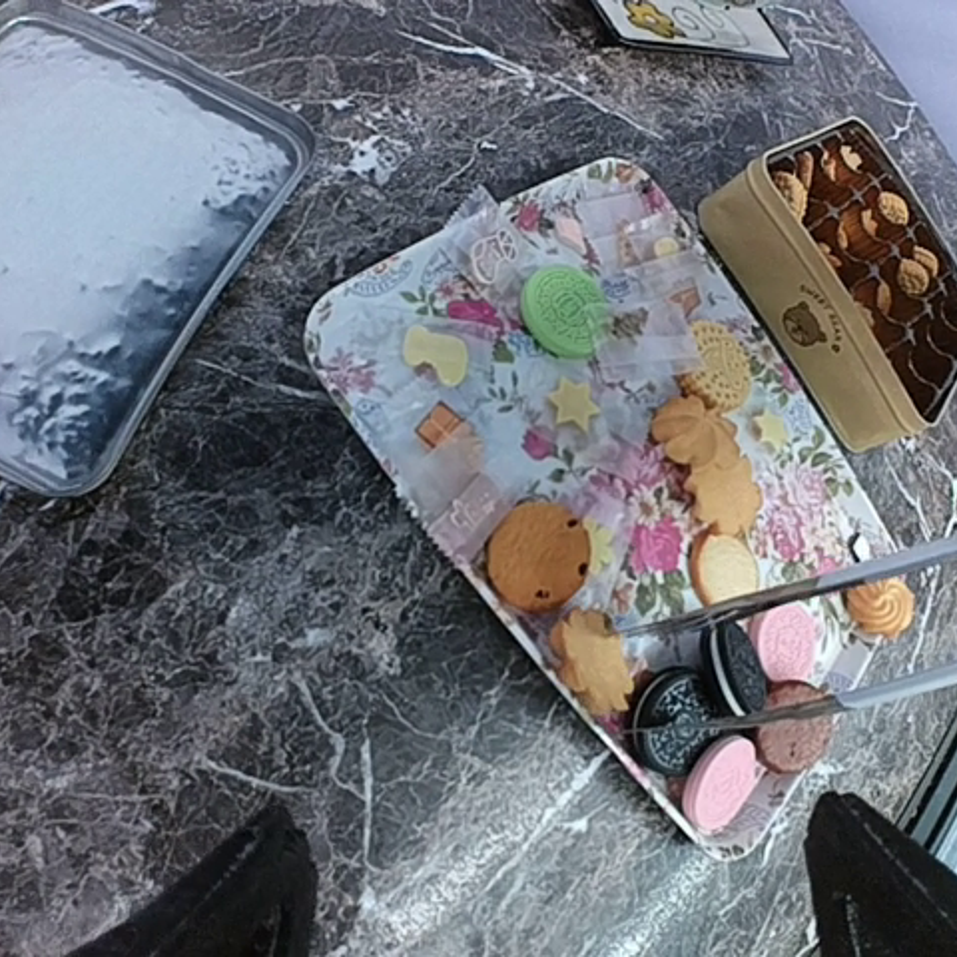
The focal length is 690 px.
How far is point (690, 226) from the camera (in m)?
0.367
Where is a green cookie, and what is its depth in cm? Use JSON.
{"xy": [561, 300], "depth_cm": 29.1}
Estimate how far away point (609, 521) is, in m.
0.285
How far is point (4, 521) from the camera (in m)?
0.179
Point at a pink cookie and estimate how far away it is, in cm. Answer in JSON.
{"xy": [726, 772], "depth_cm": 26.9}
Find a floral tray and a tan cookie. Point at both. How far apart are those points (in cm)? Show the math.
Floral tray: pixel (611, 477), depth ~ 29.1 cm
Tan cookie: pixel (539, 547), depth ~ 25.9 cm
Difference across the image ~ 4.0 cm
Depth difference = 29.1 - 25.9 = 3.2 cm
Straight-line distance = sqrt(difference across the image**2 + depth difference**2) = sqrt(4.0**2 + 3.2**2) = 5.1 cm
